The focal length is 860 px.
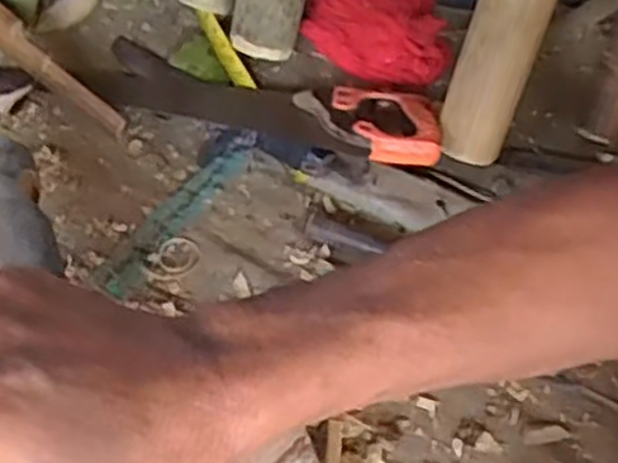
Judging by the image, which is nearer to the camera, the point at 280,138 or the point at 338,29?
the point at 280,138

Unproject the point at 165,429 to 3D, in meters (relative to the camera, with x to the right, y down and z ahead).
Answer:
(-0.045, 0.062, 0.270)

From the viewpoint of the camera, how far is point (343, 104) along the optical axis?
0.89 m

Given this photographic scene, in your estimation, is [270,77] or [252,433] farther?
[270,77]

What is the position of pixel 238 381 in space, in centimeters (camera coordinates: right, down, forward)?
(-2.3, 5.0, 28.6)

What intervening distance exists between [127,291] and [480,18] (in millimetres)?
407

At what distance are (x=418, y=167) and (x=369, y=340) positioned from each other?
559 millimetres

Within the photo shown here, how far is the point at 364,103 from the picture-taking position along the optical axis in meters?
0.89

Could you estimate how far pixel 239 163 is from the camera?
85.9 centimetres

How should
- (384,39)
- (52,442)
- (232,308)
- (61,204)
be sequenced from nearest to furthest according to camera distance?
(52,442), (232,308), (61,204), (384,39)

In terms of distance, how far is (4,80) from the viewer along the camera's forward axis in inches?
36.36

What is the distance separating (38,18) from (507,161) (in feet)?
1.75

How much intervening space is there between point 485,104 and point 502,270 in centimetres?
53.0

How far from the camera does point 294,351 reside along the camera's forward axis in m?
0.30

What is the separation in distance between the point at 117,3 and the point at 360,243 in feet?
1.45

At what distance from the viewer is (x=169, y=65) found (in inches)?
37.08

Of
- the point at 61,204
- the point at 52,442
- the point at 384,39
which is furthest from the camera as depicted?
the point at 384,39

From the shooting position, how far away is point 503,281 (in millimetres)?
323

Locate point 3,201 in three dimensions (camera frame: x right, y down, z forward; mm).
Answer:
(-228, -22, 647)

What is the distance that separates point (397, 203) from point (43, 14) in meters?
0.47

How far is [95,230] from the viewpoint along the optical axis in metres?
0.80

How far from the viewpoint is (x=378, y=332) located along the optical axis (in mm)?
305

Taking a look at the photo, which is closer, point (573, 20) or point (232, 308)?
point (232, 308)
